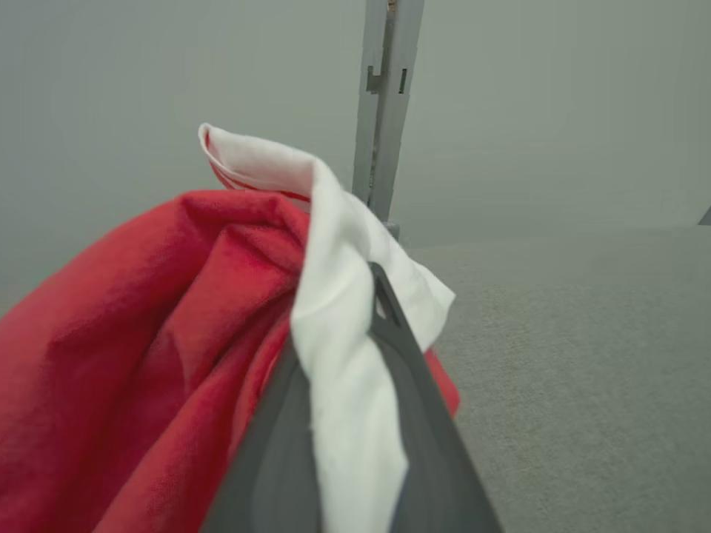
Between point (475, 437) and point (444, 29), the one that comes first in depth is point (475, 437).
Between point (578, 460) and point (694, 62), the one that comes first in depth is point (578, 460).
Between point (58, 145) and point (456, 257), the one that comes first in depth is point (456, 257).
